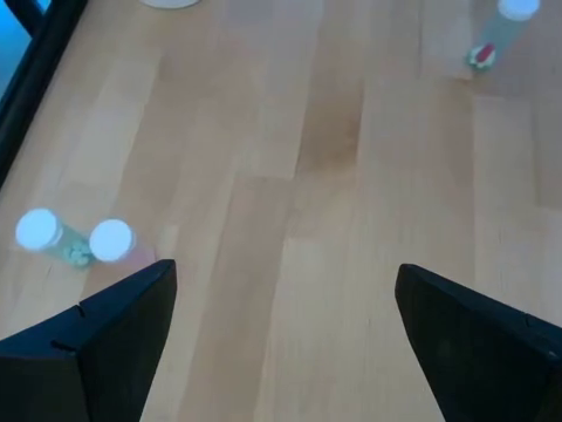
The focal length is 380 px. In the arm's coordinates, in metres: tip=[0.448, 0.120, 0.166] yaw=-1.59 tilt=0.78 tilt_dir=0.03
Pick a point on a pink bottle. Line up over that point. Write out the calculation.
Pink bottle: pixel (117, 250)
Going straight down, the gripper lands at: (280, 343)
Error right in the image ≈ -0.098 m
Error up in the image ≈ 0.048 m
Image right, in the arm's axes = (cos(yaw), sin(yaw)) = (cos(-1.59), sin(-1.59)) = (-0.019, -1.000)
Image up, in the arm's axes = (-sin(yaw), cos(yaw)) = (1.000, -0.019)
Move = error right · image right + error up · image up = -0.098 · (-0.019, -1.000) + 0.048 · (1.000, -0.019) = (0.050, 0.097) m
Goal = tip + move = (0.448, 0.120) + (0.050, 0.097) = (0.498, 0.217) m
Distance to move = √(0.050² + 0.097²) = 0.109 m
Lined up already (within 0.02 m)? 0.109 ≥ 0.02, so no
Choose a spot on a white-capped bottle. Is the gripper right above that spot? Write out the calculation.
White-capped bottle: pixel (45, 235)
Going straight down, the gripper lands at: (280, 343)
Error right in the image ≈ -0.146 m
Error up in the image ≈ 0.058 m
Image right, in the arm's axes = (cos(yaw), sin(yaw)) = (cos(-1.59), sin(-1.59)) = (-0.019, -1.000)
Image up, in the arm's axes = (-sin(yaw), cos(yaw)) = (1.000, -0.019)
Move = error right · image right + error up · image up = -0.146 · (-0.019, -1.000) + 0.058 · (1.000, -0.019) = (0.061, 0.145) m
Goal = tip + move = (0.448, 0.120) + (0.061, 0.145) = (0.509, 0.265) m
Distance to move = √(0.061² + 0.145²) = 0.157 m
Lined up (within 0.02 m)? 0.157 ≥ 0.02, so no
